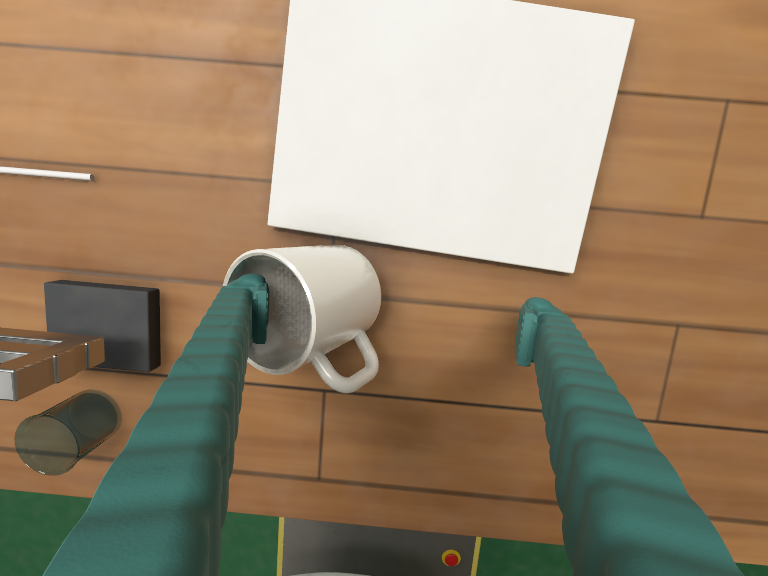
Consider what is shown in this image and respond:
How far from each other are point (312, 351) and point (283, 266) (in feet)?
0.321

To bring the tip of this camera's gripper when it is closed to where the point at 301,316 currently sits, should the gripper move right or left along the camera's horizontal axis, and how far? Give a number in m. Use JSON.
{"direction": "left", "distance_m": 0.083}

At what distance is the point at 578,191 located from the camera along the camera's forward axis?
332mm

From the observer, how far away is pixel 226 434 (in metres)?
0.101

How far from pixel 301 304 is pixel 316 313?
0.116 metres

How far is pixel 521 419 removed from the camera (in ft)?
1.262

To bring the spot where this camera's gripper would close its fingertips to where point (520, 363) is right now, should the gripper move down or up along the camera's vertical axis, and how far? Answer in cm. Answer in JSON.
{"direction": "down", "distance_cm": 3.1}

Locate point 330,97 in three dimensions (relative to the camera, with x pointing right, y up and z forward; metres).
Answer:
(-0.045, 0.162, 0.326)

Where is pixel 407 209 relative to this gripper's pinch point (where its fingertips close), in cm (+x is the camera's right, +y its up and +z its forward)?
(1.4, 9.0, 3.7)

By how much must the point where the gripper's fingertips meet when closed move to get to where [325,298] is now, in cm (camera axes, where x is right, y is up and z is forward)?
(-4.7, 1.4, -4.3)

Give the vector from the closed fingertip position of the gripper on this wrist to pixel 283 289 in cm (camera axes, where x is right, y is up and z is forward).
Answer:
(-9.6, 2.0, 3.8)

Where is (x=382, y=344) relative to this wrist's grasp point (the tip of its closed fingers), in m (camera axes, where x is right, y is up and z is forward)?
(-0.009, -0.034, 0.074)

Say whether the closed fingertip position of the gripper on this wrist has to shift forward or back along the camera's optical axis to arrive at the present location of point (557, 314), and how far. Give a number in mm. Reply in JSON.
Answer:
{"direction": "back", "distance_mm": 34}

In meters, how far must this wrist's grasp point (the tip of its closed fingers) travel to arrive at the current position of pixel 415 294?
0.070

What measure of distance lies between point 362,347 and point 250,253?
0.116 meters

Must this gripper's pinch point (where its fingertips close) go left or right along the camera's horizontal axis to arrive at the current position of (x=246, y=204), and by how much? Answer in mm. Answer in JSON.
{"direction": "left", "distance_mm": 135}

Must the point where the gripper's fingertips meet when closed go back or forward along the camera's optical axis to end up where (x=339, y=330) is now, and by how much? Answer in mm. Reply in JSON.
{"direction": "back", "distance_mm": 24}

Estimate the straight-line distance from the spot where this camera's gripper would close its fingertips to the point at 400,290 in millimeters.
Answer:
68

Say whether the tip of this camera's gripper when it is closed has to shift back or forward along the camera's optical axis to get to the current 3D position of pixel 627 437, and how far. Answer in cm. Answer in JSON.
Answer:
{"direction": "back", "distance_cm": 19.3}

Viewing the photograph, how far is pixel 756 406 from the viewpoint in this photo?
14.73 inches
